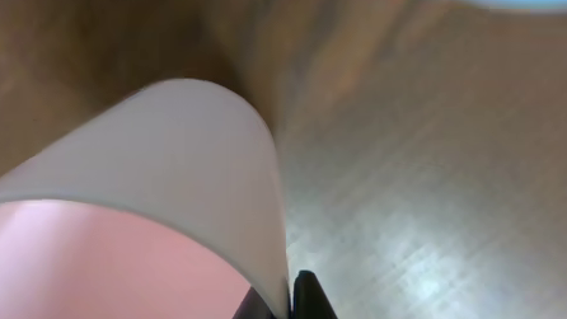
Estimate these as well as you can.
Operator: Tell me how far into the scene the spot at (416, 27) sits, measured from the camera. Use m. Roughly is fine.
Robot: 0.14
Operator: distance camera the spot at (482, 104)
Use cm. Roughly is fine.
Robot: 15
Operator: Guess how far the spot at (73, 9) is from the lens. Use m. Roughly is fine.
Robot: 0.14
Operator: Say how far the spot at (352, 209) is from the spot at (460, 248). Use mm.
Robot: 49
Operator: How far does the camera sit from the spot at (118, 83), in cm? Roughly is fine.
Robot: 15
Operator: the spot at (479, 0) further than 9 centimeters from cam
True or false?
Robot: true
